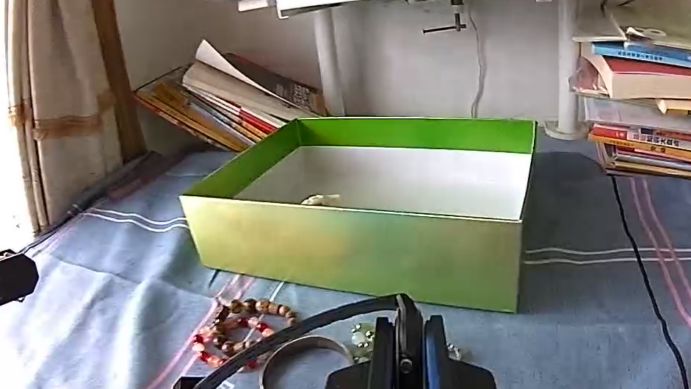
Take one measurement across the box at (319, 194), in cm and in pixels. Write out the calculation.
Physical size: about 29.7 cm
Edge pixels: (200, 182), (522, 216)
Size in pixels = sqrt((522 - 200)^2 + (216 - 182)^2) = 324 px
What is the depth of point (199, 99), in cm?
60.5
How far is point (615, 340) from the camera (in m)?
0.27
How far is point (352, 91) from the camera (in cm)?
71.9
